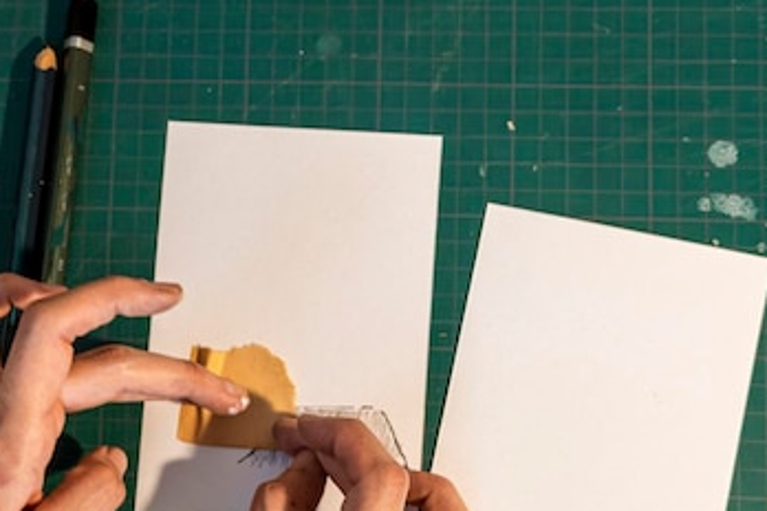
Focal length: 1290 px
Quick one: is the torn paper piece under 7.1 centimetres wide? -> Yep.
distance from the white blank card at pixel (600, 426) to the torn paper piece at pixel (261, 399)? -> 12 centimetres.
